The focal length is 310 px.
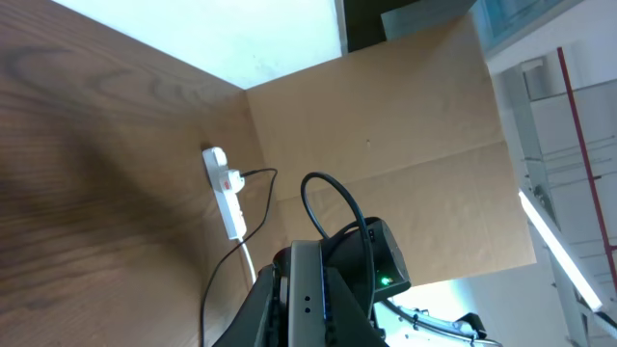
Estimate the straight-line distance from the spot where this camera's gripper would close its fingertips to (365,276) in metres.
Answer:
0.170

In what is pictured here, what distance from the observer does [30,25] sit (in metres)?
0.364

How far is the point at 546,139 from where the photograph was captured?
8.893ft

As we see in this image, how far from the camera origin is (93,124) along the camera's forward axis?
1.353ft

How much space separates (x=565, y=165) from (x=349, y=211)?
262.4cm

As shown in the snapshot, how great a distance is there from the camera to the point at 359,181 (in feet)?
3.528

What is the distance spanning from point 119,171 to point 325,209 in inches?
30.00

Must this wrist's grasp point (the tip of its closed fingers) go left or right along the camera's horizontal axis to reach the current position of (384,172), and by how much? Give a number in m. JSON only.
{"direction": "right", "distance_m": 0.248}

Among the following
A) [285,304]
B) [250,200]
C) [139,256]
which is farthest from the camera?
[250,200]

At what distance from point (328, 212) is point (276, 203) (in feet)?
0.612

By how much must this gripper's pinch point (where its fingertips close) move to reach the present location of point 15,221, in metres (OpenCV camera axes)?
(-0.278, 0.011, 0.198)

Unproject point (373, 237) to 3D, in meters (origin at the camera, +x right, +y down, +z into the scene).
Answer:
(0.053, 0.054, 0.266)

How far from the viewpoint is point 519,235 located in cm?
100.0

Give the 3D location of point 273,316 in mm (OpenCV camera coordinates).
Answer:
(-8, 32, 70)

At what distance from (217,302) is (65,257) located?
30.8 cm

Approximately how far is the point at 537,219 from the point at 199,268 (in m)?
2.735

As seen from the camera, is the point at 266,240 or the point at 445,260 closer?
the point at 266,240

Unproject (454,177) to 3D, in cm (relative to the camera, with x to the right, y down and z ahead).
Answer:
(46.9, 1.2, 102.0)

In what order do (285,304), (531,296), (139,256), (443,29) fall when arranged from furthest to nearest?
(531,296) > (443,29) > (139,256) > (285,304)

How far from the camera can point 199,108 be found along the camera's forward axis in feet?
2.403

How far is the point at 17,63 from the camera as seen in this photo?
33.8cm

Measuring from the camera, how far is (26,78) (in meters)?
0.341

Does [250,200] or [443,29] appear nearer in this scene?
[250,200]

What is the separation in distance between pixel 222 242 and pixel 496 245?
2.850 ft

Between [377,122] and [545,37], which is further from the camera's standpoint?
[545,37]

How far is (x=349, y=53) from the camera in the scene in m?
1.051

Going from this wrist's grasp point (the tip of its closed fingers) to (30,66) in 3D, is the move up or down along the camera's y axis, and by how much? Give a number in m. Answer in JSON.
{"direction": "up", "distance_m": 0.155}
